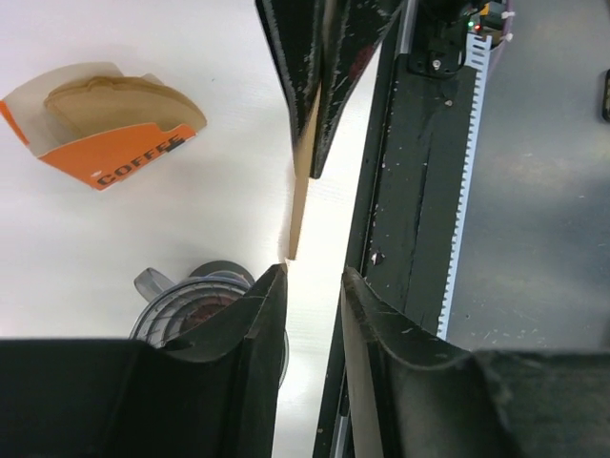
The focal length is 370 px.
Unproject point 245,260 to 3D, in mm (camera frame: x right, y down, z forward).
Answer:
(-78, 38, 455)

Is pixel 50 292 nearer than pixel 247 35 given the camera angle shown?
Yes

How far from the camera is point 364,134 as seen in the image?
1.589 feet

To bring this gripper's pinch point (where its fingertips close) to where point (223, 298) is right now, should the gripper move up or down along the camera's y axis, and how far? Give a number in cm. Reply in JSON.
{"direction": "down", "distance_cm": 3.1}

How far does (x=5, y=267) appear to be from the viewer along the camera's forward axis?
1.327 feet

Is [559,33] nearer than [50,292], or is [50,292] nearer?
[50,292]

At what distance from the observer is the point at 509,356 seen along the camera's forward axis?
0.109ft

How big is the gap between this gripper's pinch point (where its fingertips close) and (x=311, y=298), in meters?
0.330

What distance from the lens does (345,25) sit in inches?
4.24

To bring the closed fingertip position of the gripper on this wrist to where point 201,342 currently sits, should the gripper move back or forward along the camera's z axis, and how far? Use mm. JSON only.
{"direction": "back", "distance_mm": 74}

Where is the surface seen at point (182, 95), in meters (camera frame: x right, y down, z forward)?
(-0.138, -0.145, 0.402)

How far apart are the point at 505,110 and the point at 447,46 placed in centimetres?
12.3

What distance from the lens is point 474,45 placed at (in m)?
0.510

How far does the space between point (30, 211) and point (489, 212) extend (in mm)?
570

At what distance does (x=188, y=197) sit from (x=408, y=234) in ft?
0.929

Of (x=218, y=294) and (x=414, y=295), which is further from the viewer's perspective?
(x=414, y=295)

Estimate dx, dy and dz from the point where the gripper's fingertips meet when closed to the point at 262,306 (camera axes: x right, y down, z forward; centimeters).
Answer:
(-1.4, 0.1, -4.9)

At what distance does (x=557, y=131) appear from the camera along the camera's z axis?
536 mm

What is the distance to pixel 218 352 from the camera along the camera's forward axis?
6.6cm

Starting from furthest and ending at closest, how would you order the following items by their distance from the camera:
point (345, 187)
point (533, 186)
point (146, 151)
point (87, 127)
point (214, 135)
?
point (533, 186)
point (345, 187)
point (214, 135)
point (146, 151)
point (87, 127)

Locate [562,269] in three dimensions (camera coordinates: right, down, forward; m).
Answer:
(0.371, 0.058, 0.540)

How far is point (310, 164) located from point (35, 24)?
445 millimetres

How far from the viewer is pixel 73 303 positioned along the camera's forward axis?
1.371 feet

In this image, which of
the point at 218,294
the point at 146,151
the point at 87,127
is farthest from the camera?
the point at 146,151

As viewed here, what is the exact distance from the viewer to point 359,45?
0.369ft

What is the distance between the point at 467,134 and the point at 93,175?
1.507ft

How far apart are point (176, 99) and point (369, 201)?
0.857ft
